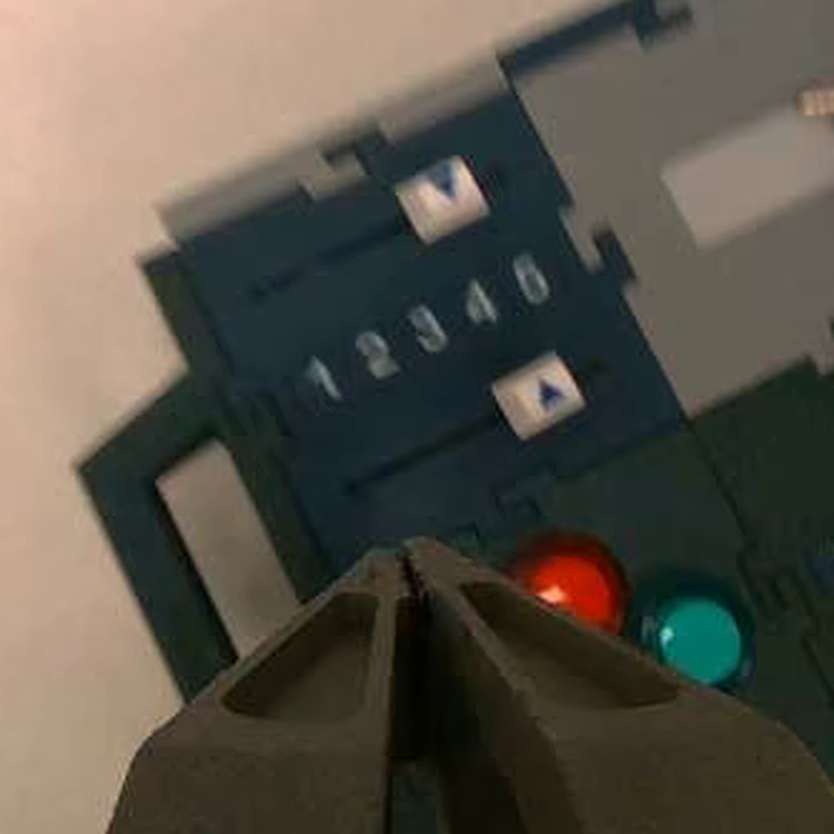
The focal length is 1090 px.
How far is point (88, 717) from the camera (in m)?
0.351
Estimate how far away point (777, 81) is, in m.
0.288
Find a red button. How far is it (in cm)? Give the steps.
Location: (567, 569)
Edges: (526, 549), (625, 598)
Size in the image = sqrt((625 - 526)**2 + (598 - 549)**2) = 110 px
Actual size ~ 2.7 cm
Depth = focal length * actual size / size in the image = 1090 * 2.7 / 110 = 26.8 cm
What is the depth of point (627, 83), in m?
0.287
